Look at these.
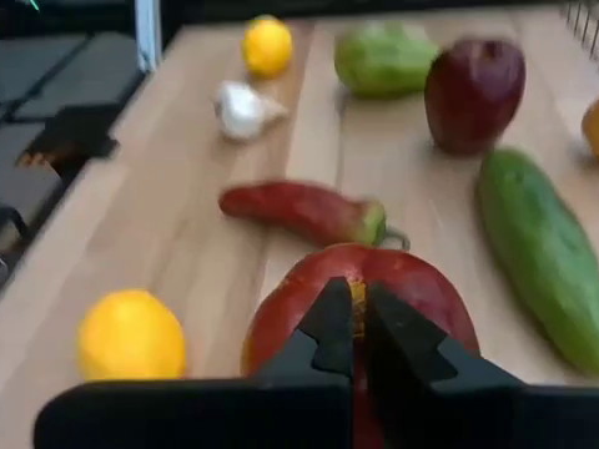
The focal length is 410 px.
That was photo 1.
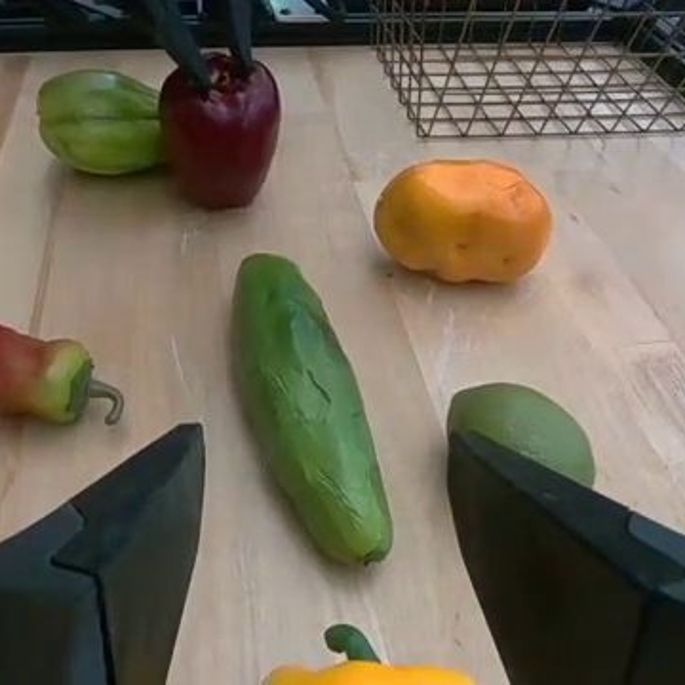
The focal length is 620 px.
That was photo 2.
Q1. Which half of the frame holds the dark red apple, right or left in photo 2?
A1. left

